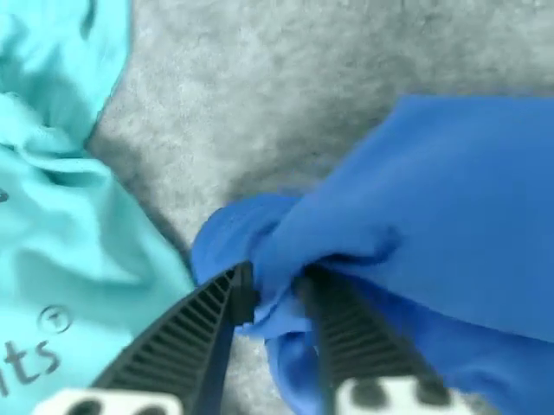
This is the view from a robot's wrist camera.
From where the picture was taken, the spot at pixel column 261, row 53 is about 18.7 centimetres away.
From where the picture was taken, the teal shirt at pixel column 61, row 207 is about 16.7 centimetres away.
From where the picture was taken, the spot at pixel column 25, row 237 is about 15.7 centimetres away.
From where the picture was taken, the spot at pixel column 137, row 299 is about 17.4 centimetres away.
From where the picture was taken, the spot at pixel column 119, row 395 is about 7.5 centimetres away.
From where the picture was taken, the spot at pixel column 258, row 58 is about 18.7 centimetres away.
